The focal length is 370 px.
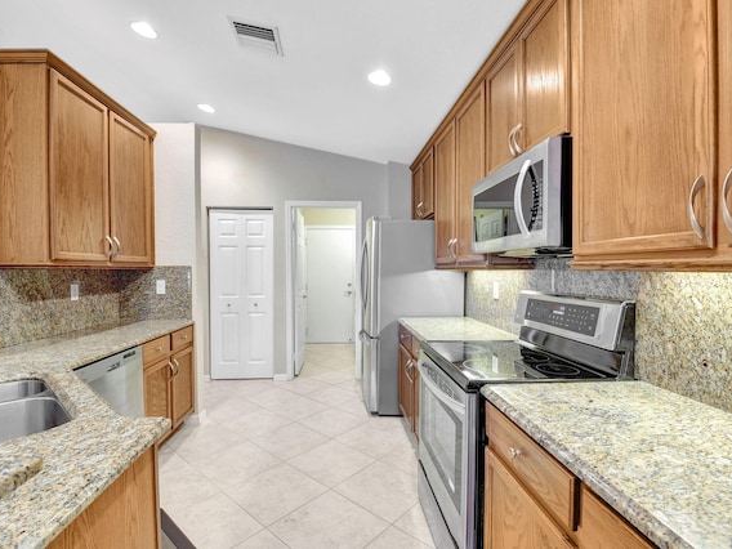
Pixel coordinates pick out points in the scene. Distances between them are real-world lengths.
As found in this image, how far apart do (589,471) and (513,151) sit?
1.31 meters

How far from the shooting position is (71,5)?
90.8 inches

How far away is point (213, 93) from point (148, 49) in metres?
0.58

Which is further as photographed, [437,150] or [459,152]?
[437,150]

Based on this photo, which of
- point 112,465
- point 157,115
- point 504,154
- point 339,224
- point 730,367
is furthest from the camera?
point 339,224

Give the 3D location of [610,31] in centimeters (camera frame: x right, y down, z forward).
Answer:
(72, -72, 114)

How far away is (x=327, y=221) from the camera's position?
607cm

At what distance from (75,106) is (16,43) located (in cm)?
66

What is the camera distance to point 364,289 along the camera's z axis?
3.35m

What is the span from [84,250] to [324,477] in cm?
197

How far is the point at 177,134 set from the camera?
2.99m

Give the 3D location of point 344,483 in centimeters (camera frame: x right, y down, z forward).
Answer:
(-13, 123, 220)

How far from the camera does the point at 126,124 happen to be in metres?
2.59

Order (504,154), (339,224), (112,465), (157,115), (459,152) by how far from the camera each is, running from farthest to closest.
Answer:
(339,224), (157,115), (459,152), (504,154), (112,465)

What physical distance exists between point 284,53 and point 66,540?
2.49m

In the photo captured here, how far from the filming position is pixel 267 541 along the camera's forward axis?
1.73 m

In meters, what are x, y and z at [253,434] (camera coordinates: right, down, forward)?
(-0.87, 1.23, 2.83)

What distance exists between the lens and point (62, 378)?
138 cm

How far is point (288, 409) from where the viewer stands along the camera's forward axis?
335 centimetres

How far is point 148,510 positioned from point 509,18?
86.5 inches

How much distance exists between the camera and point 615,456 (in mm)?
841

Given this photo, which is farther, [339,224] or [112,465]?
[339,224]

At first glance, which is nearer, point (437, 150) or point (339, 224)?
point (437, 150)
